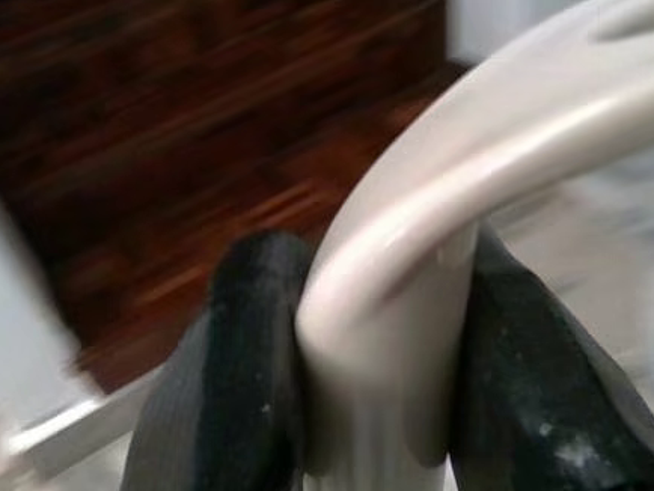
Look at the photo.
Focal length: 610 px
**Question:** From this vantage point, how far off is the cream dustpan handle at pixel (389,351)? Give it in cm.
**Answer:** Estimated at 6.4 cm.

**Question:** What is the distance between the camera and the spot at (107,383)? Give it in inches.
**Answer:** About 33.6 in.

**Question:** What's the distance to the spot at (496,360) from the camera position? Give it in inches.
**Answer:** 2.4 in.

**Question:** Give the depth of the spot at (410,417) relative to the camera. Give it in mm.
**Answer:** Its depth is about 71 mm.

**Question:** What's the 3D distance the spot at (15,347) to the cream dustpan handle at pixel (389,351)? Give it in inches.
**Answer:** Estimated: 33.1 in.

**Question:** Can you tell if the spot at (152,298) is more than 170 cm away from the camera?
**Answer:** No

